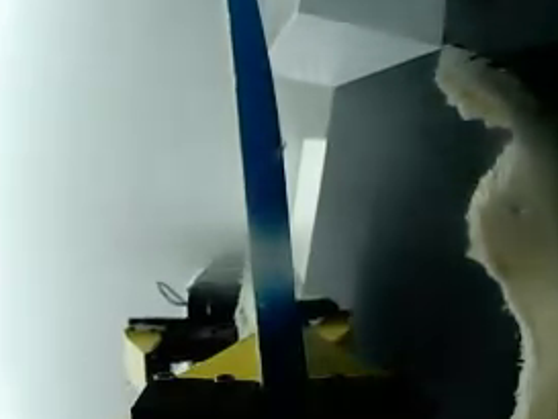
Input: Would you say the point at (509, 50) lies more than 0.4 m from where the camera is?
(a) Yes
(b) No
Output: b
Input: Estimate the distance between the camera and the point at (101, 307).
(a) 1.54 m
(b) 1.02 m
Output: a
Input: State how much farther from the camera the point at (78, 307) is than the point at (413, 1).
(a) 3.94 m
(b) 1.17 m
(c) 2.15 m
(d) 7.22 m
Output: b
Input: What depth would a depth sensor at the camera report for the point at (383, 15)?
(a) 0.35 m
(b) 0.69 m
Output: a
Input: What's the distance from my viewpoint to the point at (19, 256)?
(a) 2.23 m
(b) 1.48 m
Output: b
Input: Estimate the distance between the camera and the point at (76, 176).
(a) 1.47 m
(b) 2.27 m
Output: a
